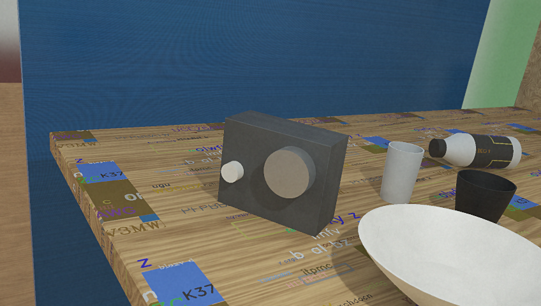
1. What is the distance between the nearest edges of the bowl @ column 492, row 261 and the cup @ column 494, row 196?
5 cm.
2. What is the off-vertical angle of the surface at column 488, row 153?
9 degrees.
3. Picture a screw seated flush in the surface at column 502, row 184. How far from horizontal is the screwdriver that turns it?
7 degrees.
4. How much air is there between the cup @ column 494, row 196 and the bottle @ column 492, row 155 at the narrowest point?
17 cm.
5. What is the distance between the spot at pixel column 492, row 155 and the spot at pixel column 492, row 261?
34 cm.
